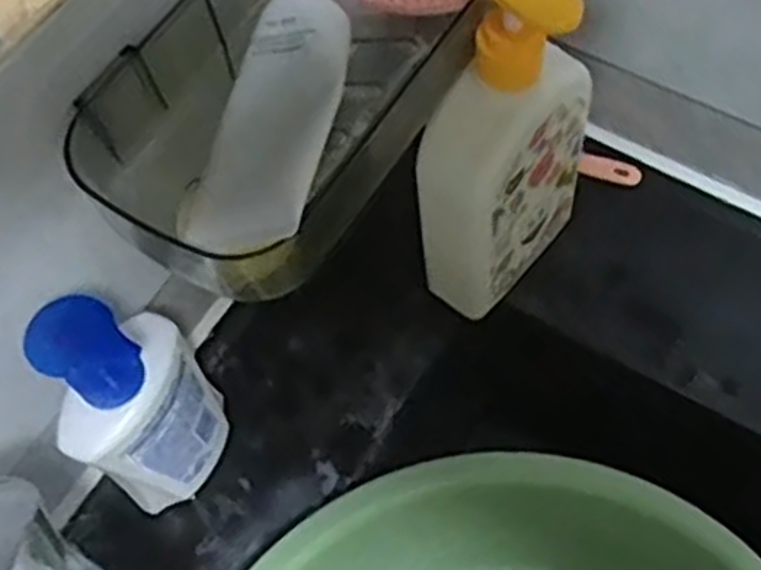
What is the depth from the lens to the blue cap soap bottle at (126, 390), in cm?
43.8
